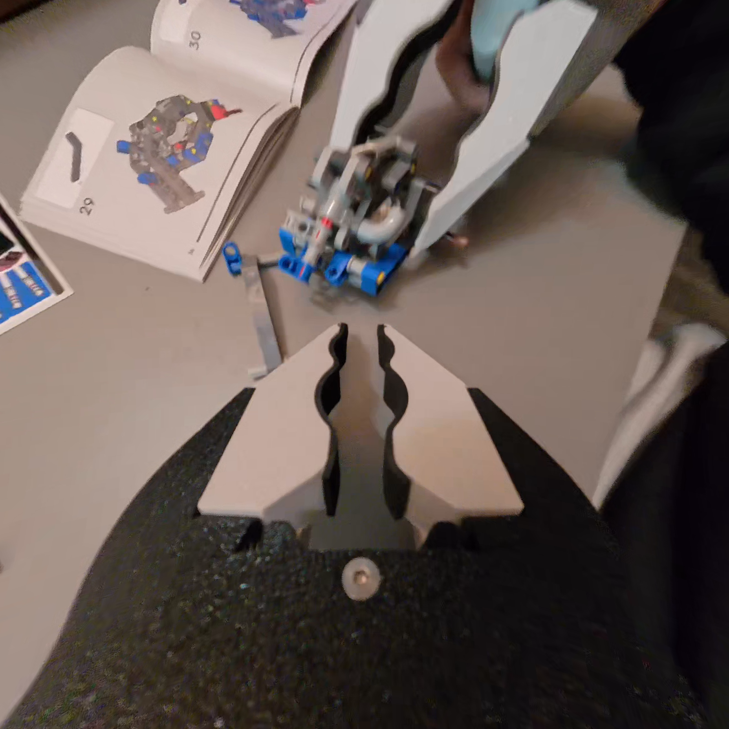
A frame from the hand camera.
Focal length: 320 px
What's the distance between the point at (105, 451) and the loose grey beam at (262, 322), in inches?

3.5

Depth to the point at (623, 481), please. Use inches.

7.7

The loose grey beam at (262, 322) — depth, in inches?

6.0

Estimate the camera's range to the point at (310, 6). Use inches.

8.9

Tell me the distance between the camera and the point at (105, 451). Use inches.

5.5

